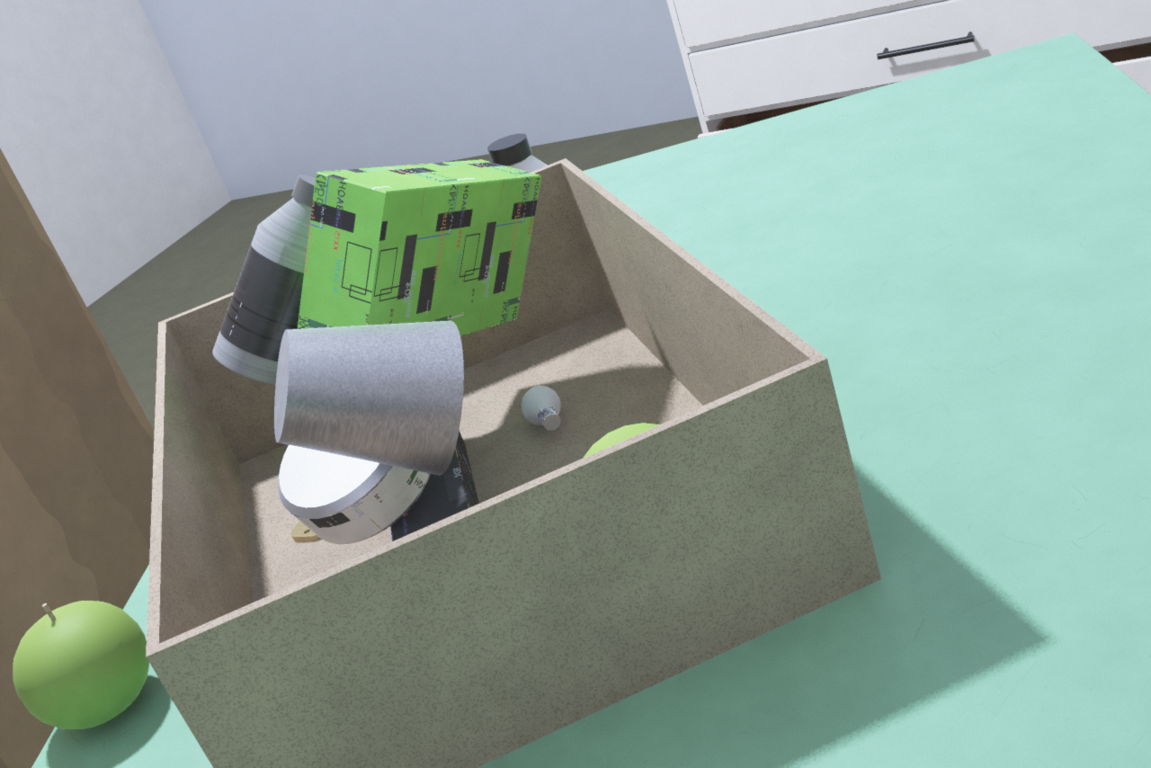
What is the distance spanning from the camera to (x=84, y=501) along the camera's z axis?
1.266 m

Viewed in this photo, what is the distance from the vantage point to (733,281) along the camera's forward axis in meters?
0.909

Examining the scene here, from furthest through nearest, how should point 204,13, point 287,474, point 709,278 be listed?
point 204,13, point 287,474, point 709,278

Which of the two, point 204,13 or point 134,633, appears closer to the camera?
point 134,633

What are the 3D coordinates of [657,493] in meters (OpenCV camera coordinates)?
(0.035, 0.046, 0.528)

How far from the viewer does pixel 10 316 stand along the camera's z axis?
122.1 centimetres

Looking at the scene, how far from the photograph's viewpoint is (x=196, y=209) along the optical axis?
4.555 meters

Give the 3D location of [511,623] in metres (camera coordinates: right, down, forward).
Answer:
(-0.027, 0.102, 0.532)

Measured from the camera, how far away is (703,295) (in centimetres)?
65.5

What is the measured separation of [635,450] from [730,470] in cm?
4.6

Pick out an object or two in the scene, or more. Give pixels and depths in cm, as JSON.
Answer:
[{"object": "box", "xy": [418, 245], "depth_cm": 69.8}, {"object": "bottle", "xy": [268, 290], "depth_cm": 75.8}]

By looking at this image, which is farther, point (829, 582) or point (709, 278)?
point (709, 278)

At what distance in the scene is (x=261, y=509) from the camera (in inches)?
32.37

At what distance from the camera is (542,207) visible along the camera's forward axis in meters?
0.885

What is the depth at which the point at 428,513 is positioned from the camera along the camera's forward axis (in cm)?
66.6

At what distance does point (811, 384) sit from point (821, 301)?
32.1 cm

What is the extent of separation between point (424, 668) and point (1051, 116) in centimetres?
72.2

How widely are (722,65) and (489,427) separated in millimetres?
1669
